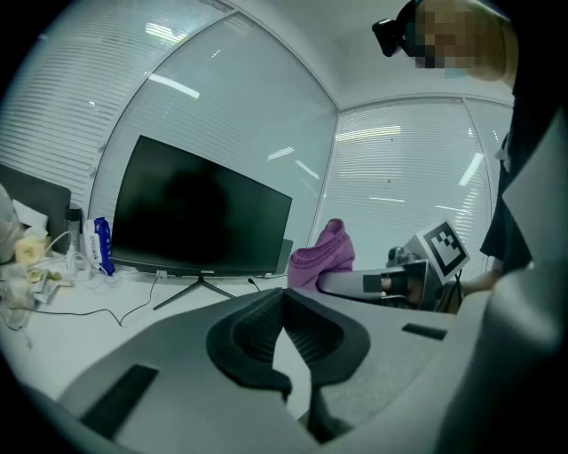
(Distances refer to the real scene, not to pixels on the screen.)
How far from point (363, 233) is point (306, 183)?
54.7 centimetres

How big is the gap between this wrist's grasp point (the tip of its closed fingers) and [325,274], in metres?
0.059

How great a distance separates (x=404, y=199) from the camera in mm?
690

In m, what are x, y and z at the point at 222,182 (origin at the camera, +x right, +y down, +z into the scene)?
(-0.213, -0.145, 0.414)

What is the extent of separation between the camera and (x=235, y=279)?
2.051 feet

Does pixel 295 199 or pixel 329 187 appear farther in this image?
pixel 329 187

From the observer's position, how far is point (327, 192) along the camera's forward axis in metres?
1.099

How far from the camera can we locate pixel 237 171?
1.985 ft

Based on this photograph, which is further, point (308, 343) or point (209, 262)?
point (209, 262)

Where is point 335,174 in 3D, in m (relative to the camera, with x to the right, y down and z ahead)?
(0.430, -0.447, 1.085)

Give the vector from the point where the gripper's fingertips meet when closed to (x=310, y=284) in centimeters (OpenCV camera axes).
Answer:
(2.0, 1.5, 3.6)

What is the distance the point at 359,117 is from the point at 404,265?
59.65 inches

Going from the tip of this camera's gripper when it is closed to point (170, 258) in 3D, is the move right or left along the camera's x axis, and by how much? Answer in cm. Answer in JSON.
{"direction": "left", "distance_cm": 35.7}

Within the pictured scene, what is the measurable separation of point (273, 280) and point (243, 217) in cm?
46.7

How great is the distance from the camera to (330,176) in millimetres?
1111

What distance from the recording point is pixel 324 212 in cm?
108.9

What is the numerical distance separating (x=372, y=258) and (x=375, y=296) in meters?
0.812

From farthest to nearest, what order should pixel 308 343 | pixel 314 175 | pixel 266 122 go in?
1. pixel 314 175
2. pixel 266 122
3. pixel 308 343

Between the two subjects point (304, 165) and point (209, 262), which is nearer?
point (209, 262)

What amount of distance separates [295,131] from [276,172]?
14.04 inches

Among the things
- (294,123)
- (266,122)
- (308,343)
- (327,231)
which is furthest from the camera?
(294,123)

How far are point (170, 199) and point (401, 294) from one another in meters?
0.523

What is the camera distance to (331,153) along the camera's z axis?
1.125 metres

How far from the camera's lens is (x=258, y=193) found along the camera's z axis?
515mm

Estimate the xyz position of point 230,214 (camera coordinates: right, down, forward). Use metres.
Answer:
(-0.194, -0.040, 0.448)

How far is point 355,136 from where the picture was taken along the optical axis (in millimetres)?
999

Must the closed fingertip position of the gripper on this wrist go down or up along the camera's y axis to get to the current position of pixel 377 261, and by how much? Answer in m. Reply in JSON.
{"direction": "down", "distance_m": 0.176}
